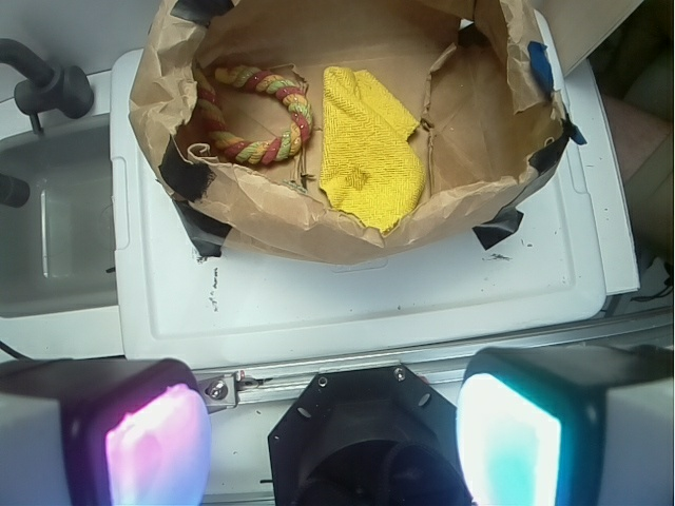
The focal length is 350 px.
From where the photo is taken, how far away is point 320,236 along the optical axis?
174 millimetres

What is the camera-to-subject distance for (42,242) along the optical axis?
332 mm

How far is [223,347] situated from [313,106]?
21.2 centimetres

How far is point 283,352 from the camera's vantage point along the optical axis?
27.5 cm

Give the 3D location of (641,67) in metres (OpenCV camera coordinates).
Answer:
(0.437, -0.259, 0.411)

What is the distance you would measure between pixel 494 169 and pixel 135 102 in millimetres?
263

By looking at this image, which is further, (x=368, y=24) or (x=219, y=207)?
(x=368, y=24)

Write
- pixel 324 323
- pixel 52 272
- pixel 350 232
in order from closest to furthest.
pixel 350 232 → pixel 324 323 → pixel 52 272

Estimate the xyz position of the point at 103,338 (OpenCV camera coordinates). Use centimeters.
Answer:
(-18.7, 7.0, 29.1)

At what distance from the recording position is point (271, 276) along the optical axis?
28.2 cm

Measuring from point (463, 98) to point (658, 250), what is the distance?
0.352m

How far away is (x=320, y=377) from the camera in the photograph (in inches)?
10.44

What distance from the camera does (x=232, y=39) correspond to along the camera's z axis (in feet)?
0.910

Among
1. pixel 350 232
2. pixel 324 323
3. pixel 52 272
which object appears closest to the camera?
pixel 350 232

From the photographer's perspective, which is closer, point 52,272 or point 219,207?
point 219,207

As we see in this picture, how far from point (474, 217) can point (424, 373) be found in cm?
13.7

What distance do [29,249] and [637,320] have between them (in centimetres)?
56.5

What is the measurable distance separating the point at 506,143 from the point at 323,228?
19.3 centimetres

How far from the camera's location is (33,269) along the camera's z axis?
0.328 metres

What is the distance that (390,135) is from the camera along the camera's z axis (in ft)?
0.841

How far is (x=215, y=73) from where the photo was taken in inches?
11.18

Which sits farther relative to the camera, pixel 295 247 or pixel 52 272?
pixel 52 272

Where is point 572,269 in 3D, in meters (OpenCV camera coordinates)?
(0.205, 0.009, 0.273)
